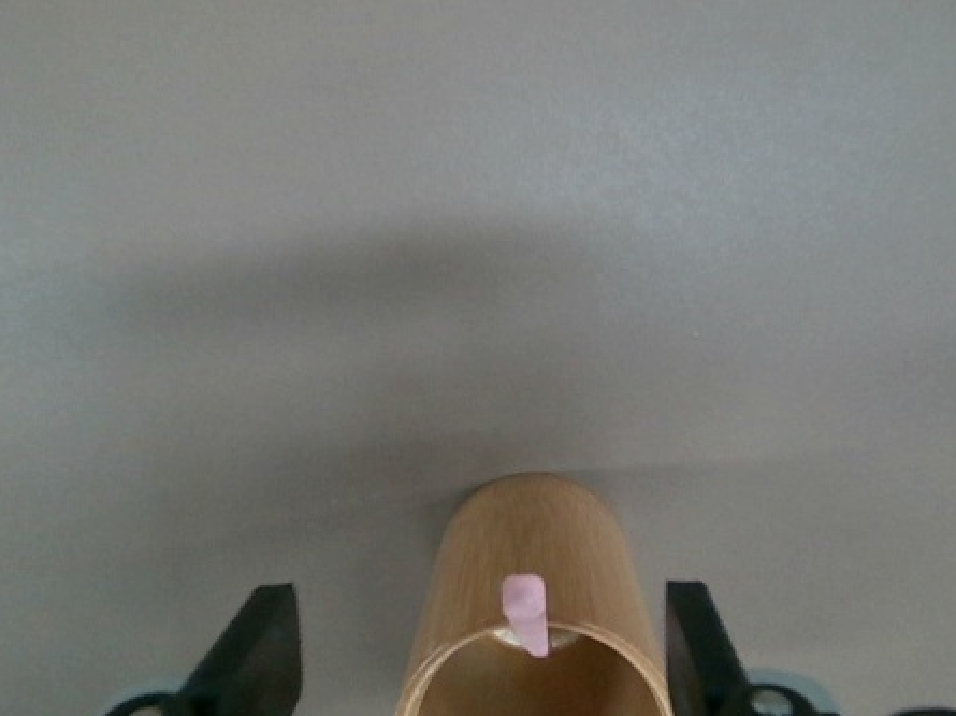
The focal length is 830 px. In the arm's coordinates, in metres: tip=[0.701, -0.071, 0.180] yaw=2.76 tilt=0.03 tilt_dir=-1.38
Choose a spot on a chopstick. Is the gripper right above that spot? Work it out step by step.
Chopstick: pixel (525, 609)
Going straight down, the gripper lands at: (514, 413)
Offset right in the image ≈ 0.006 m
Offset up in the image ≈ -0.032 m
Image right, in the arm's axes = (cos(yaw), sin(yaw)) = (cos(2.76), sin(2.76)) = (-0.928, 0.372)
Image up, in the arm's axes = (-sin(yaw), cos(yaw)) = (-0.372, -0.928)
Move = offset right × image right + offset up × image up = 0.006 × (-0.928, 0.372) + (-0.032) × (-0.372, -0.928) = (0.006, 0.032) m
Goal = tip + move = (0.701, -0.071) + (0.006, 0.032) = (0.707, -0.039) m
Distance to move = √(0.006² + 0.032²) = 0.033 m
Lined up (within 0.02 m)? 0.033 ≥ 0.02, so no
